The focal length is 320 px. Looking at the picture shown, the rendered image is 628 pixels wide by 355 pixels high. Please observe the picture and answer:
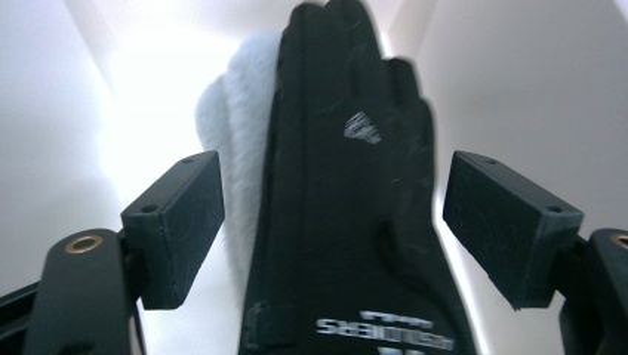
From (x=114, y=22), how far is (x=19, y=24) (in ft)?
0.188

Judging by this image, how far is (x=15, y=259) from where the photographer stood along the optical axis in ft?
0.569

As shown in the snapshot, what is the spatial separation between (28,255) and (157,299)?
0.155 metres

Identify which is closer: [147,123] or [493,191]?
[493,191]

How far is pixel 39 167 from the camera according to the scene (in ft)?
0.627

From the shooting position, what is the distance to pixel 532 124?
0.908 feet

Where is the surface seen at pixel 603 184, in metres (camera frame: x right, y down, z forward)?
(0.244, 0.006, 0.267)

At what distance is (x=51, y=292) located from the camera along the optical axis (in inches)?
2.19

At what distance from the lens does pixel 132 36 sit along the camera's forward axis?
0.761ft

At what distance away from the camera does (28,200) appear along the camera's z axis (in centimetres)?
18.4

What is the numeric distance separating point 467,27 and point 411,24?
0.192ft

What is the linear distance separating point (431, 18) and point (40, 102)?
31.9 cm

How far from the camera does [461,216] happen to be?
0.332 feet

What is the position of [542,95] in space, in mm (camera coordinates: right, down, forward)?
(209, -74, 289)

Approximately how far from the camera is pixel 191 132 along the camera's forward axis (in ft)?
0.718

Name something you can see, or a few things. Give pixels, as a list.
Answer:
- glove [348, 206]

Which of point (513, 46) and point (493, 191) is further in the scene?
point (513, 46)

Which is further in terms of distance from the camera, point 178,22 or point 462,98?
point 462,98
